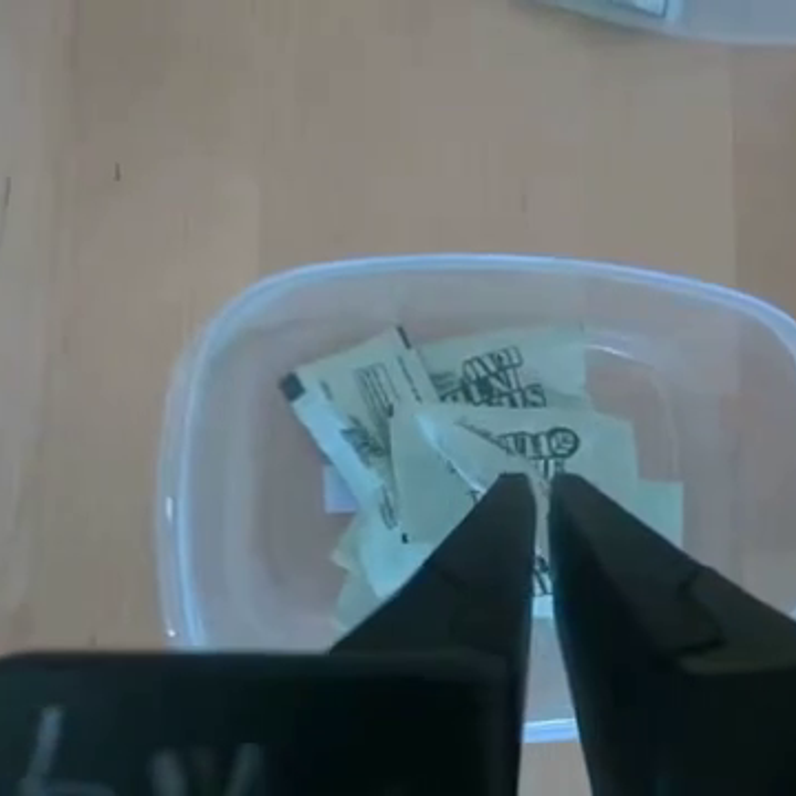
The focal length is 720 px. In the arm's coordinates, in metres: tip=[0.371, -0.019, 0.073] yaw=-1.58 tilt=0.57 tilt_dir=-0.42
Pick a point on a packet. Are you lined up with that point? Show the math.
Packet: pixel (467, 452)
Spot straight below the gripper: (432, 514)
Offset right in the picture: about 0.003 m
Offset up in the picture: about 0.014 m
Picture right, in the arm's axes = (cos(yaw), sin(yaw)) = (cos(-1.58), sin(-1.58)) = (-0.009, -1.000)
Picture up, in the arm's axes = (-sin(yaw), cos(yaw)) = (1.000, -0.009)
Move = offset right * picture right + offset up * picture up = 0.003 * (-0.009, -1.000) + 0.014 * (1.000, -0.009) = (0.014, -0.003) m
Goal = tip + move = (0.371, -0.019) + (0.014, -0.003) = (0.385, -0.022) m
Length of the move = sqrt(0.014^2 + (-0.003)^2) = 0.014 m
Lined up (within 0.02 m)? 0.014 < 0.02, so yes
